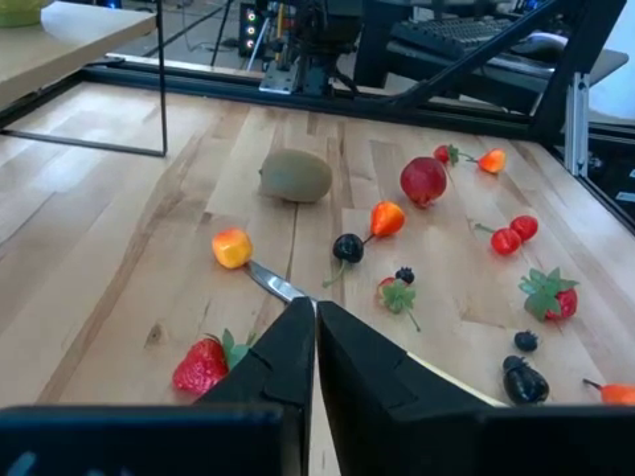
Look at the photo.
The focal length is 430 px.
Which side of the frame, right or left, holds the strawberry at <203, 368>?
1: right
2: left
2
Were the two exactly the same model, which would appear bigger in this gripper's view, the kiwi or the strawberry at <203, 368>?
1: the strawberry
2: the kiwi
1
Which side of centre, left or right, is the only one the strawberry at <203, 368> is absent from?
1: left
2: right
2
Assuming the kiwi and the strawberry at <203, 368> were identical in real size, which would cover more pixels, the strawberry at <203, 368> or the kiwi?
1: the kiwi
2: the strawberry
2
